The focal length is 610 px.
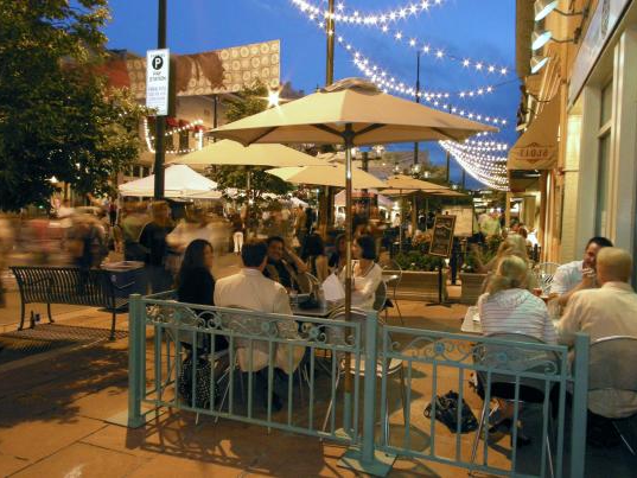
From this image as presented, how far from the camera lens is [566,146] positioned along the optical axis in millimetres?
10197

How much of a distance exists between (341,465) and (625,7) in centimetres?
465

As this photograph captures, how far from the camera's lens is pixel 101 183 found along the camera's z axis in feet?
21.7

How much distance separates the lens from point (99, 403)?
5050mm

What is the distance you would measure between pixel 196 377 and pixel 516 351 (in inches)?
92.9

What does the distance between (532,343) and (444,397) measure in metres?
1.42

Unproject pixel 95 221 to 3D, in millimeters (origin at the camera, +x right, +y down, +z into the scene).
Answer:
(-3419, -273, 9407)

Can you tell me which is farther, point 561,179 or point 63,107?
point 561,179

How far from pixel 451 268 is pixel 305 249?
457cm

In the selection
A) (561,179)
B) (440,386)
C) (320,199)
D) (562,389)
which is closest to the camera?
(562,389)

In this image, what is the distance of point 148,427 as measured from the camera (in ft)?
15.0

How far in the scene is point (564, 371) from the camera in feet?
10.7

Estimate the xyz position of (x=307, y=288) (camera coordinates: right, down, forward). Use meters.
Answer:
(-0.13, 0.63, 7.75)

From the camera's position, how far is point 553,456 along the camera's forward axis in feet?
13.6

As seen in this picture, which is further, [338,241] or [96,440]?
[338,241]

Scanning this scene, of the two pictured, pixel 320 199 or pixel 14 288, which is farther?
pixel 320 199

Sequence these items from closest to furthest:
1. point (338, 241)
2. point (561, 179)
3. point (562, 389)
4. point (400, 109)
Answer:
point (562, 389), point (400, 109), point (338, 241), point (561, 179)

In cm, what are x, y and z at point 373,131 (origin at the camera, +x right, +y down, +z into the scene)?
(44, -87, 490)

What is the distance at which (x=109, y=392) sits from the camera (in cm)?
537

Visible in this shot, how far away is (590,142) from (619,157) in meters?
2.80

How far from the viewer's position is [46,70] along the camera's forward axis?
20.1ft

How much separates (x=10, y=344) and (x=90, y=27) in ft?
11.8

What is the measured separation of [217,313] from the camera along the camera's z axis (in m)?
4.26
